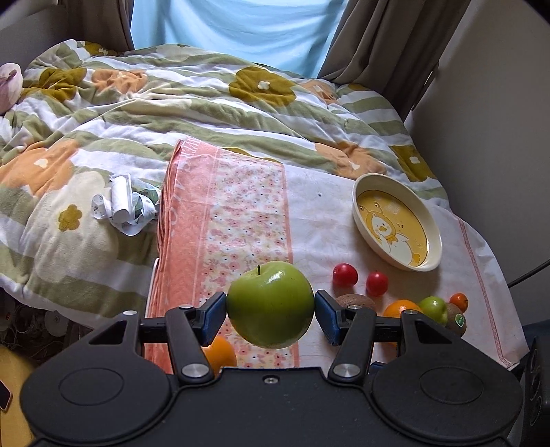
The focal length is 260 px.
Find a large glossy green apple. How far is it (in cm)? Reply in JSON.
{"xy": [271, 304], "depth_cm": 12.9}
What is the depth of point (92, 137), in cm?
58.9
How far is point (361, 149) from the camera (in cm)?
85.6
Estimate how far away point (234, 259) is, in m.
0.300
